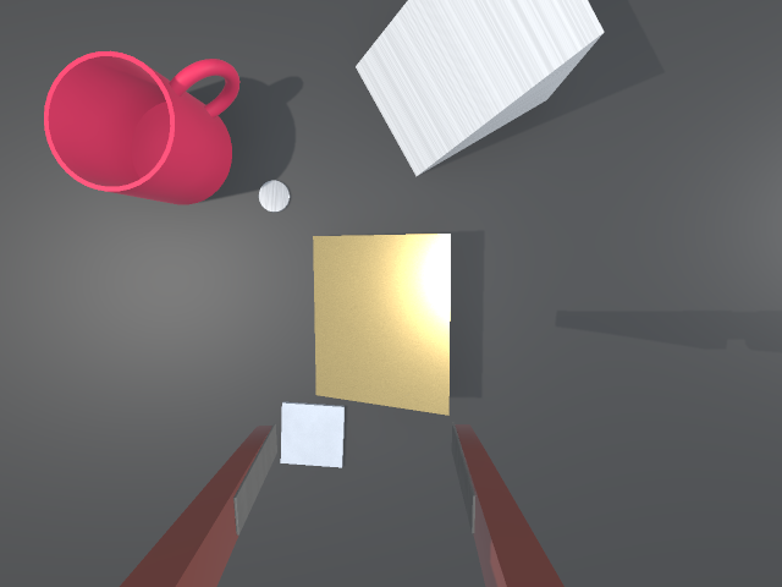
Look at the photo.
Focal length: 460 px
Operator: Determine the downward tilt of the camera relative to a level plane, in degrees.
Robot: 84 degrees
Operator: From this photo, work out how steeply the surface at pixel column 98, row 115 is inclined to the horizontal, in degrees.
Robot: 90 degrees
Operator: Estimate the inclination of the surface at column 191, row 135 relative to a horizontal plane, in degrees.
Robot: 90 degrees
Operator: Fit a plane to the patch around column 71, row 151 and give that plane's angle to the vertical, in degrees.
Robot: 0 degrees
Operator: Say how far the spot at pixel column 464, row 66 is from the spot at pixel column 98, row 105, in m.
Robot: 0.25 m
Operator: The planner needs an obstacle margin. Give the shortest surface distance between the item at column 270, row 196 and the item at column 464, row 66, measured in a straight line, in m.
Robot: 0.09 m
